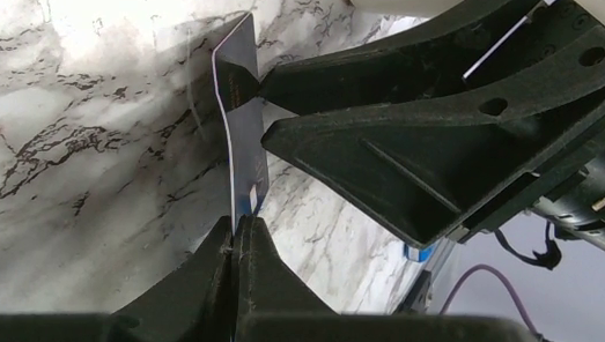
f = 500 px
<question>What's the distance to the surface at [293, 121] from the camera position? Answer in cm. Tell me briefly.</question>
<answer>Around 18.4 cm.</answer>
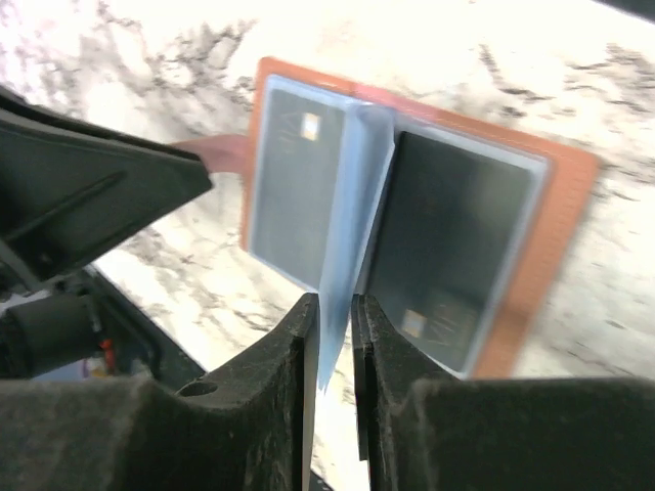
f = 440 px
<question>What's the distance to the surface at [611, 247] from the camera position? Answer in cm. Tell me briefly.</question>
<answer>Around 13.7 cm.</answer>
